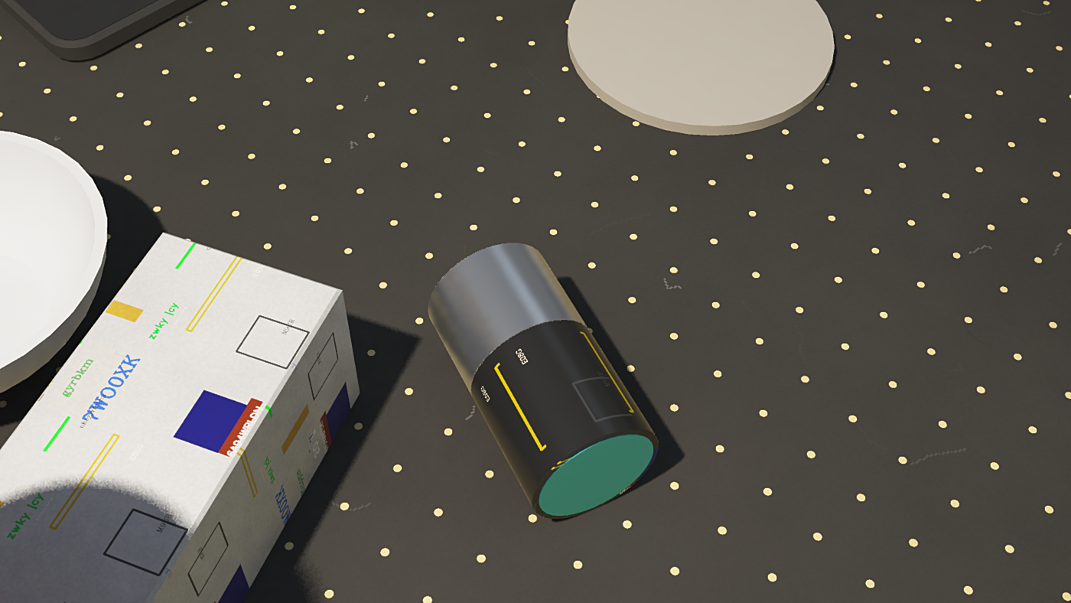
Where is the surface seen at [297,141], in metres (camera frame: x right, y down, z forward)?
(-0.071, -0.048, 0.381)

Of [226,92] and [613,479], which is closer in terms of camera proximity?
[613,479]

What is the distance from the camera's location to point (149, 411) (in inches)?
10.64

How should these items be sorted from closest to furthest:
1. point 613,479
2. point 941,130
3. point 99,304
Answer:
point 613,479, point 99,304, point 941,130

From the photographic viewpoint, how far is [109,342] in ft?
0.922

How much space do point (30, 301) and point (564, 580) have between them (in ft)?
0.527

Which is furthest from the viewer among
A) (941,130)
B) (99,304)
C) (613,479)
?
(941,130)

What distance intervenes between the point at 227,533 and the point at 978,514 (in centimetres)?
17.6

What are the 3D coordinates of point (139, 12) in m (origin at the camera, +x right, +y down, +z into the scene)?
(-0.125, -0.092, 0.404)

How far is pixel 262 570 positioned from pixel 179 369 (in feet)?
0.174

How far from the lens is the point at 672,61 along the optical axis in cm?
39.9

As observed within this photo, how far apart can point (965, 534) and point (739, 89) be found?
0.155m

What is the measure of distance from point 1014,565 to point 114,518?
0.203 metres

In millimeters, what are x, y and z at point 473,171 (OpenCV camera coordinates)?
(-18, -38, 375)

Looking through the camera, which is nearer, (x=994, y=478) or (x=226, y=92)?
(x=994, y=478)

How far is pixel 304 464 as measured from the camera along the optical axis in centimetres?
30.2

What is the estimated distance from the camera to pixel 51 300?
338 millimetres

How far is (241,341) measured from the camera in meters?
0.282

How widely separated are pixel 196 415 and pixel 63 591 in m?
0.045

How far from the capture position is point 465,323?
30.7cm

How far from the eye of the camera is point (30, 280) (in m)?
0.342

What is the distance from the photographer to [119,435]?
26.7cm
